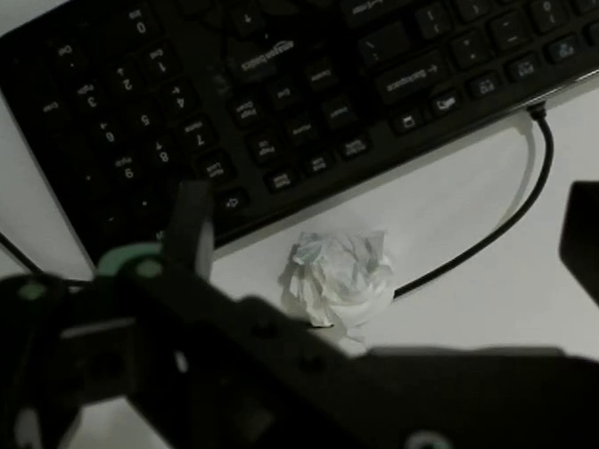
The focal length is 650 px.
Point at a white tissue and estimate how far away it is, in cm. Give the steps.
Pixel: (340, 285)
Opposite edges: (290, 281), (392, 280)
Size in pixels = √((392 - 290)² + (281 - 280)²) = 102 px
Physical size ≈ 5.1 cm
Depth = focal length × physical size / size in pixels = 650 × 5.1 / 102 = 32.5 cm
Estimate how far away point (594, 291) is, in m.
0.146
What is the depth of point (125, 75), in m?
0.305
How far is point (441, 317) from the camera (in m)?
0.348
